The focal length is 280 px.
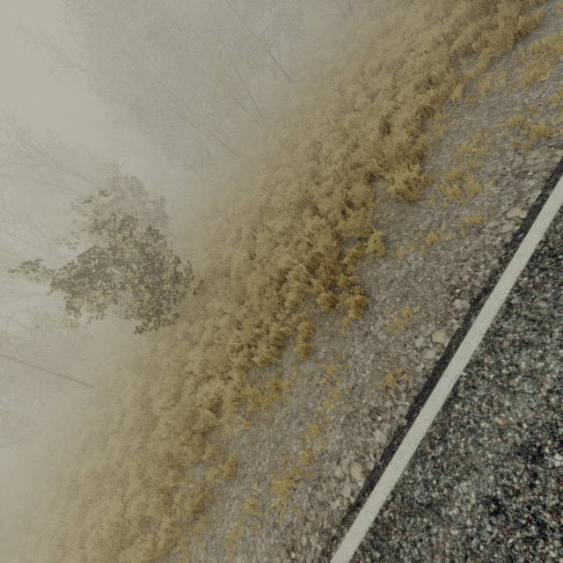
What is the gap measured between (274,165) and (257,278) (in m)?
6.98

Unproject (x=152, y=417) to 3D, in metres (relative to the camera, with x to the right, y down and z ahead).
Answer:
(-3.56, 3.75, 7.77)

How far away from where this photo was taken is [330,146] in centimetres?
879

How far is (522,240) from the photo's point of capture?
3439 millimetres

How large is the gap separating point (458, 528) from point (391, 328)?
2281 mm

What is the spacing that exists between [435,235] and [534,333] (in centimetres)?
204

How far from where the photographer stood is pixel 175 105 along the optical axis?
20141mm

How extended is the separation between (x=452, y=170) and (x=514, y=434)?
410cm

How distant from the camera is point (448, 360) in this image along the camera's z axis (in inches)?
131

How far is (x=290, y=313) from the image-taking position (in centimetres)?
634

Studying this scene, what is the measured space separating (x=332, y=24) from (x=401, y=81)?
16.4 meters

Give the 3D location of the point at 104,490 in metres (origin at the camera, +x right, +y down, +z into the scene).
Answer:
(-4.67, 5.51, 7.42)

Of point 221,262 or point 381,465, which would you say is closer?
point 381,465

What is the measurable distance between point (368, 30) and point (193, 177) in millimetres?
25184

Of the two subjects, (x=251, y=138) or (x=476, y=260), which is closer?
(x=476, y=260)

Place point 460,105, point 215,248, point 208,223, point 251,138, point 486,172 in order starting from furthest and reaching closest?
1. point 251,138
2. point 208,223
3. point 215,248
4. point 460,105
5. point 486,172

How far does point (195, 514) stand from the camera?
4898mm

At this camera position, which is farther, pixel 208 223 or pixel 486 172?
pixel 208 223

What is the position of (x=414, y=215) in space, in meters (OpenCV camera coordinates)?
(2.44, -1.21, 5.14)

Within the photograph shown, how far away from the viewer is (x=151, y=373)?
9820 mm

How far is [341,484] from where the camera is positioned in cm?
356

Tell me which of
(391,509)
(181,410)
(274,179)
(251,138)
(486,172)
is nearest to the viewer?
(391,509)

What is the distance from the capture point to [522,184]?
3965mm
